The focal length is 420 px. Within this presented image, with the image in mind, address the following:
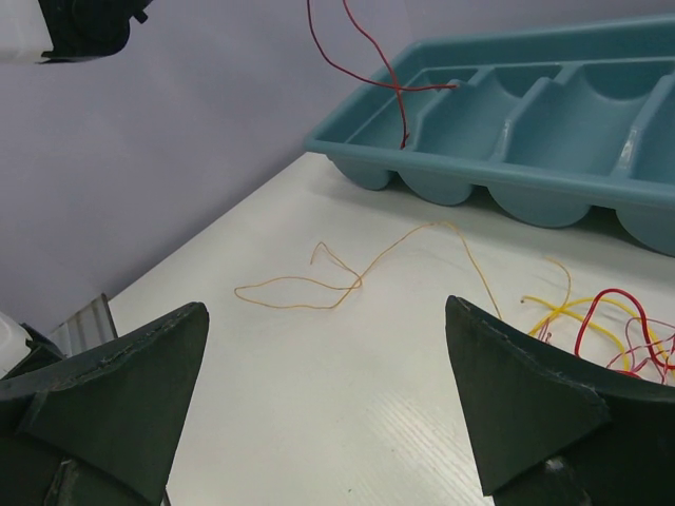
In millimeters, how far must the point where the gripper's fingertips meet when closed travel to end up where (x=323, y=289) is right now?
343

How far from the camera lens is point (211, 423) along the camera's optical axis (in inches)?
16.43

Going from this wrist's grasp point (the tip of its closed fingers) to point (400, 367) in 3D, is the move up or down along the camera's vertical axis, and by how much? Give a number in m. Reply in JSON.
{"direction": "down", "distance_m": 0.083}

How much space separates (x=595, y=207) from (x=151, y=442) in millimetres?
453

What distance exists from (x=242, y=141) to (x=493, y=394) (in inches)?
26.65

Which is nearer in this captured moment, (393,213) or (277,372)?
(277,372)

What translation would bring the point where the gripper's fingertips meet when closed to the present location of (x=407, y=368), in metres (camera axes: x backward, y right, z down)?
(-0.230, 0.067, 0.083)

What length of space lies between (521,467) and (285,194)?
2.054 ft

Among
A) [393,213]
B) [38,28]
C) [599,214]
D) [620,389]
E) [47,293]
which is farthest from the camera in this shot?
[47,293]

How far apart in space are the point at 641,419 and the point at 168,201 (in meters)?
0.711

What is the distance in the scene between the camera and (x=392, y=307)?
435mm

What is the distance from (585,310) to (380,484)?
223 millimetres

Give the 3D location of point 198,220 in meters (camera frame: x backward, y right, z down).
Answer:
(-0.722, -0.244, -0.061)

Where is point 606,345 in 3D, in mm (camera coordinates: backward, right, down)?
(-325, 211, 70)

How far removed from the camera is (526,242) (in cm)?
42.5

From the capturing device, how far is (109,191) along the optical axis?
62.4 centimetres

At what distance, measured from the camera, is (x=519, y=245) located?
42.6 cm

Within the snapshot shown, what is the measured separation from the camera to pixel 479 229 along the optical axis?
18.22 inches

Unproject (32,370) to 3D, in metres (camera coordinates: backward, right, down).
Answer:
(-0.368, -0.275, 0.103)

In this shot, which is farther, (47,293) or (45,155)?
(47,293)

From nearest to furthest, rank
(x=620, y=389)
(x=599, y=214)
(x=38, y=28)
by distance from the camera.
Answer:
(x=620, y=389) → (x=38, y=28) → (x=599, y=214)

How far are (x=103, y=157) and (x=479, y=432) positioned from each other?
0.648 m

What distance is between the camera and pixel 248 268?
576 millimetres

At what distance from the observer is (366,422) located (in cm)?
35.6

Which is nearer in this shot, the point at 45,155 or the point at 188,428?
the point at 188,428

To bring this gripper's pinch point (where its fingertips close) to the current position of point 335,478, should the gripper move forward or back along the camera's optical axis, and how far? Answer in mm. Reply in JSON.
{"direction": "forward", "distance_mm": 184}

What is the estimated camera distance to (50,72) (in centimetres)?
52.9
